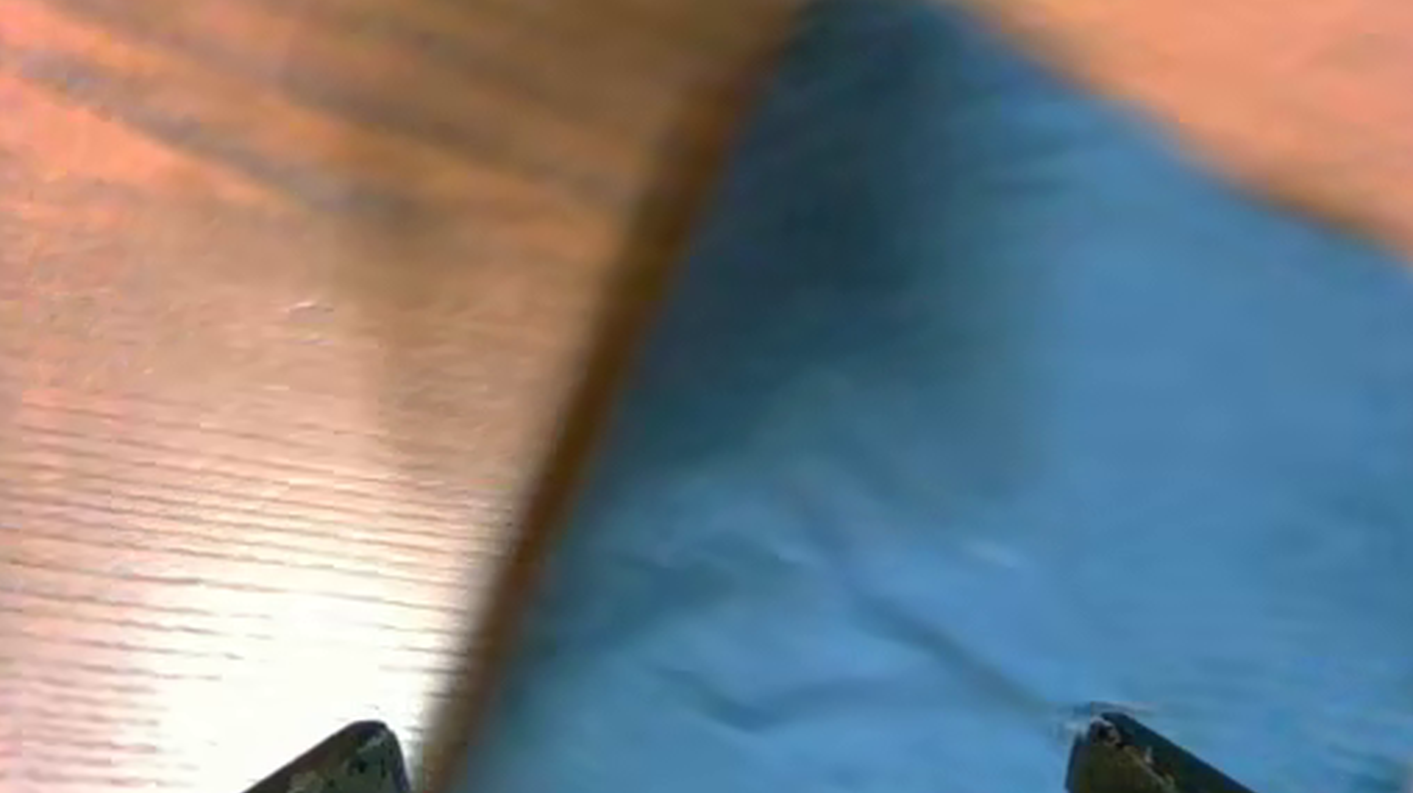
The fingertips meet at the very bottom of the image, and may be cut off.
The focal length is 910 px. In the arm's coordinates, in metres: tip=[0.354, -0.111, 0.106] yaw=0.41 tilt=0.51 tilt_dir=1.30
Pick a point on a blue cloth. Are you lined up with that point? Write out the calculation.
Blue cloth: at (1052, 421)
Where the gripper would land: (568, 563)
Error right in the image ~ 0.126 m
Error up in the image ~ 0.031 m
Image right, in the arm's axes = (cos(yaw), sin(yaw)) = (cos(0.41), sin(0.41)) = (0.917, 0.399)
Image up, in the arm's axes = (-sin(yaw), cos(yaw)) = (-0.399, 0.917)
Move = error right * image right + error up * image up = 0.126 * (0.917, 0.399) + 0.031 * (-0.399, 0.917) = (0.103, 0.079) m
Goal = tip + move = (0.354, -0.111) + (0.103, 0.079) = (0.457, -0.032) m
Distance to move = sqrt(0.103**2 + 0.079**2) = 0.130 m
Lined up (within 0.02 m)? 0.130 >= 0.02, so no
